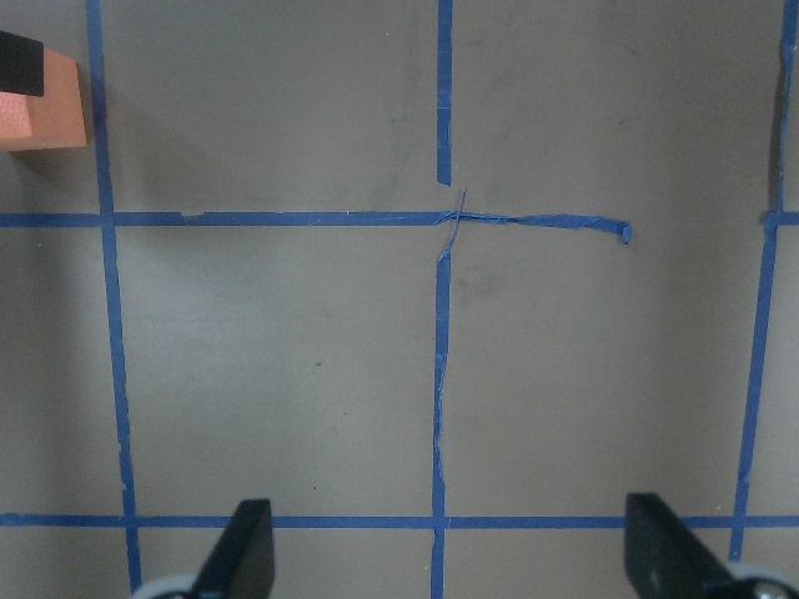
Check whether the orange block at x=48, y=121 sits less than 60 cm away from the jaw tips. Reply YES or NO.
YES
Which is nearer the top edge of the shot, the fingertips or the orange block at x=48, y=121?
the orange block at x=48, y=121
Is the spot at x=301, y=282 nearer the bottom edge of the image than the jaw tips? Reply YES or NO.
NO
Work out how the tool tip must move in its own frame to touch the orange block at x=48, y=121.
left 23.9 cm; up 14.7 cm; forward 22.6 cm
